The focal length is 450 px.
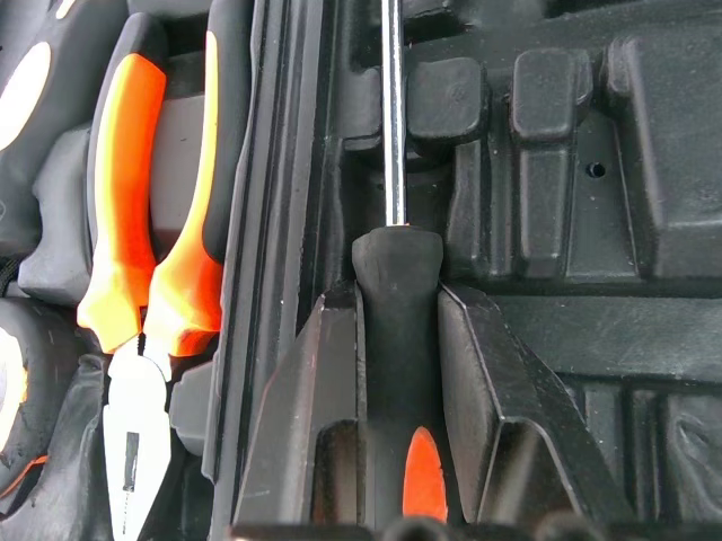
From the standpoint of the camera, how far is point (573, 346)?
0.09m

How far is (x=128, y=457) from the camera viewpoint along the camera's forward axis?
4.31 inches

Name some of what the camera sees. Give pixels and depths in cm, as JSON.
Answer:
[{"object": "screwdriver", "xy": [393, 248], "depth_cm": 9.2}]

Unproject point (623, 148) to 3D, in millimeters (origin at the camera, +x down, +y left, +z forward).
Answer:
(-26, -54, 90)

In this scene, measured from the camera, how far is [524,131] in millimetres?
91

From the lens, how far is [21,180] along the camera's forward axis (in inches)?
5.48

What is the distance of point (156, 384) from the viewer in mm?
110

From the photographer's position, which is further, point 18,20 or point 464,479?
point 18,20

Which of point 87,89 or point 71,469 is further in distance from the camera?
point 87,89

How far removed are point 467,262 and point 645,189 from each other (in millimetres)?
35

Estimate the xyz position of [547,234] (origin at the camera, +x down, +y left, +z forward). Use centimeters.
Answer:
(-0.8, -3.7, 8.9)

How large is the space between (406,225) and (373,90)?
0.04 m

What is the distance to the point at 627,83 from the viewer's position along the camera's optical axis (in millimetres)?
87

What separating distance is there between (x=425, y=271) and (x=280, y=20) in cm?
7.7

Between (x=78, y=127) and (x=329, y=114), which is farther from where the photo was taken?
(x=78, y=127)

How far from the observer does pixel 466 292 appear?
91mm

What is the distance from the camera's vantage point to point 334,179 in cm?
10.5

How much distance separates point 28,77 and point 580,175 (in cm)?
16.8
